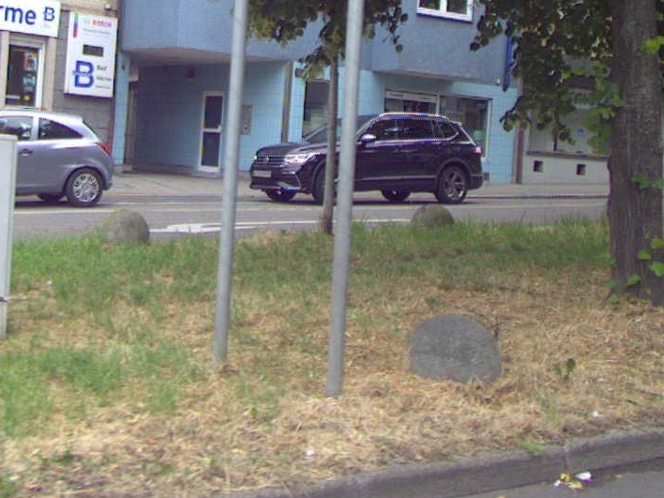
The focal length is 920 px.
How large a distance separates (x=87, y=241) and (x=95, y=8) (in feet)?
45.4

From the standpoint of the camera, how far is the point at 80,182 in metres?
13.8

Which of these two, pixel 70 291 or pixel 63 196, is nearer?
pixel 70 291

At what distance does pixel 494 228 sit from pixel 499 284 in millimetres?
3288

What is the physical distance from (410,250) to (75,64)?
13784mm

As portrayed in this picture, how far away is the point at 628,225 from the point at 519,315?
0.93 m

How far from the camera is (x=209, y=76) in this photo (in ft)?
76.3

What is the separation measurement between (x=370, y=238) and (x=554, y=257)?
62.8 inches

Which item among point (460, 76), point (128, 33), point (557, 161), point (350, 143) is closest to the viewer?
point (350, 143)

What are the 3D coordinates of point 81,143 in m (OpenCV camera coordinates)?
(-3.82, -1.52, 13.66)

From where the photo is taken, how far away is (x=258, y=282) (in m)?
6.93

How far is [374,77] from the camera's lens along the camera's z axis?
22.9 metres

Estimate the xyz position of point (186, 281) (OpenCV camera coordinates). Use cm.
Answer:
(-109, 24, 685)

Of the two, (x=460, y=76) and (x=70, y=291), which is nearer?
(x=70, y=291)

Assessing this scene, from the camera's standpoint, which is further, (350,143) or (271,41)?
(271,41)

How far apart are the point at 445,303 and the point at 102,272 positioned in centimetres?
270

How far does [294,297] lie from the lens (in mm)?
6571

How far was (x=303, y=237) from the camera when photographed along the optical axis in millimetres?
8664

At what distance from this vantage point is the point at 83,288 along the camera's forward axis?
6726 mm

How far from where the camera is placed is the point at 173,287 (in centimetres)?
688

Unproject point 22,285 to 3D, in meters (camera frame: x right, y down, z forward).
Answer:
(-2.44, 0.30, 7.10)

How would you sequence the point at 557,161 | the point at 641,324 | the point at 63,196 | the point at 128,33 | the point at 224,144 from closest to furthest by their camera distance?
1. the point at 641,324
2. the point at 63,196
3. the point at 128,33
4. the point at 224,144
5. the point at 557,161

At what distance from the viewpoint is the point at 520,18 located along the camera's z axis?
7551 millimetres
